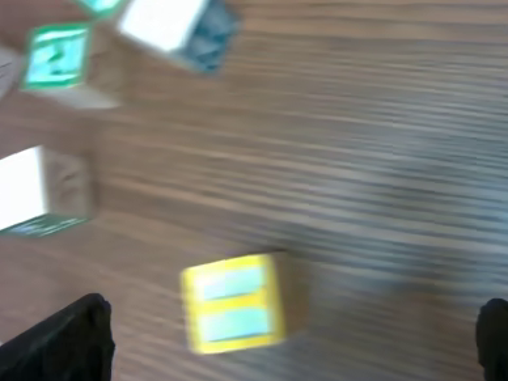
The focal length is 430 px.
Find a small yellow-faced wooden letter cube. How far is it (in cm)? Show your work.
Location: (233, 304)
Edges: (226, 259), (239, 349)
Size in the image = sqrt((239 - 226)^2 + (349 - 259)^2) = 91 px
True size ≈ 3.0 cm
Depth = focal length * true size / size in the image = 430 * 3.0 / 91 = 14.2 cm
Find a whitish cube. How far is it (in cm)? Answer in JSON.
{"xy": [29, 189], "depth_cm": 17.8}
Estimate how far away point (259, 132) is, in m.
0.190
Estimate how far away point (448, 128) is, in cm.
17.0
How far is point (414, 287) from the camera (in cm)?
16.1
